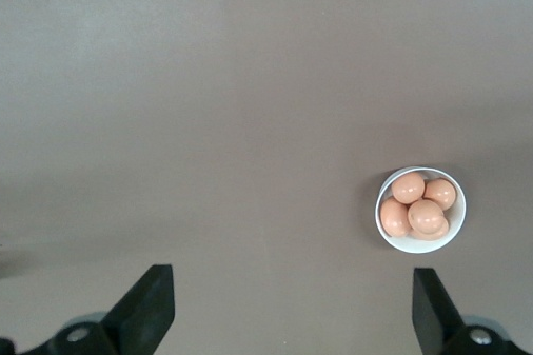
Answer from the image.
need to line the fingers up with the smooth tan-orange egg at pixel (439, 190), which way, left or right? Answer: right
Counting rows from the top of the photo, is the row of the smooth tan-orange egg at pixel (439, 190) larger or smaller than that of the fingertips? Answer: Smaller
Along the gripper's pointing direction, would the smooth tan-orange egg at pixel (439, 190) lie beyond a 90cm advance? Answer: No
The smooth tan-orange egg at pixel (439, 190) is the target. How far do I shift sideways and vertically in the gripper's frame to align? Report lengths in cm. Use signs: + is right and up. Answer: 16.3, -6.1
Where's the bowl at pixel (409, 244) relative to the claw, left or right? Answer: right
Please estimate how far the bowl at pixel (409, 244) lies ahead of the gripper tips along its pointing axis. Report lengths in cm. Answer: 35.6
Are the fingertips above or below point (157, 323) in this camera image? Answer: Above
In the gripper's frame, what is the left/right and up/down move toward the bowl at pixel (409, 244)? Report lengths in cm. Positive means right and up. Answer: 12.6, -13.6
